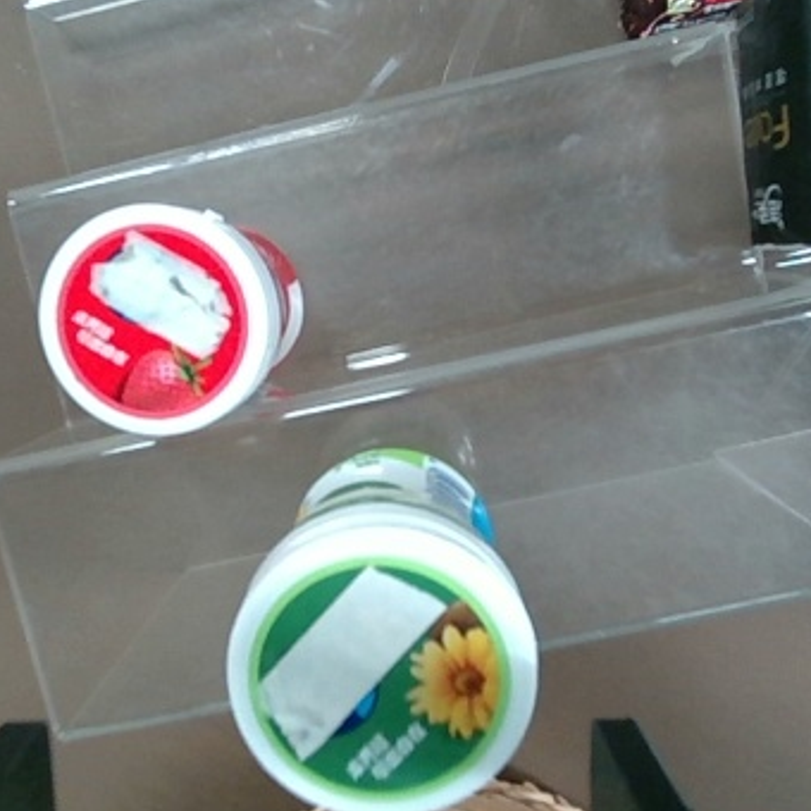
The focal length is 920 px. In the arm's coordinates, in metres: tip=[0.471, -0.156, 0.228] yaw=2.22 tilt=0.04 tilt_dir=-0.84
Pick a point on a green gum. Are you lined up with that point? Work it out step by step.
Green gum: at (375, 661)
Where the gripper would land: (327, 718)
Gap right in the image ≈ 0.009 m
Gap up in the image ≈ 0.011 m
Image right, in the arm's axes = (cos(yaw), sin(yaw)) = (cos(2.22), sin(2.22)) = (-0.605, 0.797)
Image up, in the arm's axes = (-sin(yaw), cos(yaw)) = (-0.797, -0.605)
Move = gap right × image right + gap up × image up = 0.009 × (-0.605, 0.797) + 0.011 × (-0.797, -0.605) = (-0.014, 0.001) m
Goal = tip + move = (0.471, -0.156) + (-0.014, 0.001) = (0.457, -0.155) m
Length of the move = √((-0.014)² + 0.001²) = 0.014 m
Lined up (within 0.02 m)? 0.014 < 0.02, so yes
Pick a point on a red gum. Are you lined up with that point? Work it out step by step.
Red gum: at (153, 313)
Where the gripper would land: (327, 718)
Gap right in the image ≈ -0.044 m
Gap up in the image ≈ 0.070 m
Image right, in the arm's axes = (cos(yaw), sin(yaw)) = (cos(2.22), sin(2.22)) = (-0.605, 0.797)
Image up, in the arm's axes = (-sin(yaw), cos(yaw)) = (-0.797, -0.605)
Move = gap right × image right + gap up × image up = -0.044 × (-0.605, 0.797) + 0.070 × (-0.797, -0.605) = (-0.029, -0.077) m
Goal = tip + move = (0.471, -0.156) + (-0.029, -0.077) = (0.442, -0.233) m
Length of the move = √((-0.029)² + (-0.077)²) = 0.082 m
Lined up (within 0.02 m)? 0.082 ≥ 0.02, so no
